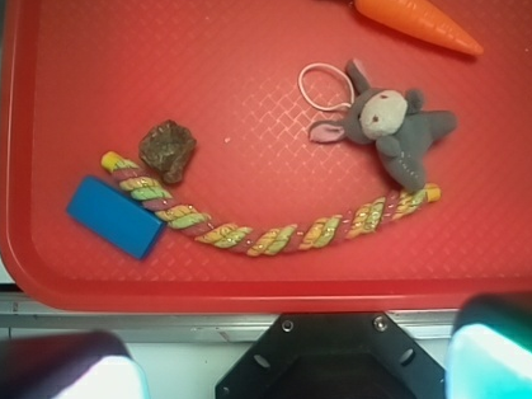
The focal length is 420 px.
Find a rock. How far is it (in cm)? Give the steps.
Location: (169, 149)
Endpoints: (154, 173), (179, 125)
Apparent size = √((179 − 154)² + (173 − 125)²) = 54 px
Real size ≈ 3.5 cm
Depth = focal length × real size / apparent size = 420 × 3.5 / 54 = 27.2 cm
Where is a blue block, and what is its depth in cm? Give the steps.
Location: (114, 217)
Endpoints: (102, 237), (127, 197)
Apparent size = √((127 − 102)² + (237 − 197)²) = 47 px
Real size ≈ 3.1 cm
Depth = focal length × real size / apparent size = 420 × 3.1 / 47 = 27.7 cm
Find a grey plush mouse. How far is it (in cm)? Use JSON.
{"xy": [394, 131], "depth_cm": 25.4}
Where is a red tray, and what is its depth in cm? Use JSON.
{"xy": [169, 10], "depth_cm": 29.1}
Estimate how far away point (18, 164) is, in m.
0.274
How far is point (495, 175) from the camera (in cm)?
28.7
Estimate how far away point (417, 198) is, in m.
0.268
